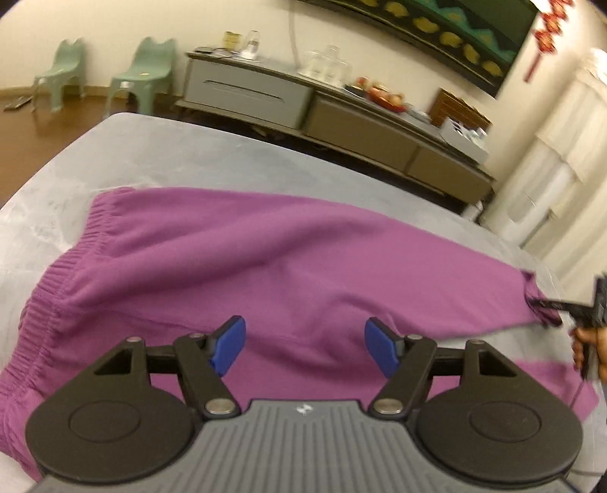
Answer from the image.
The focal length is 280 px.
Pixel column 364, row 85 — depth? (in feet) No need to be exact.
Approximately 5 ft.
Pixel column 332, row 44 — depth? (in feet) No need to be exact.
Approximately 4 ft.
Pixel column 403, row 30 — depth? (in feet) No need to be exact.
Approximately 4 ft.
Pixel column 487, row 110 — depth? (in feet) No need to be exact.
Approximately 5 ft.
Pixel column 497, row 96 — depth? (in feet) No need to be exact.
Approximately 4 ft.
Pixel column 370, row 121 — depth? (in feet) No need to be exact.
Approximately 4 ft.
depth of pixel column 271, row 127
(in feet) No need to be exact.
Roughly 4 ft.
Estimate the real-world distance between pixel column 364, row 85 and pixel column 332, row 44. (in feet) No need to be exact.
Around 1 ft.
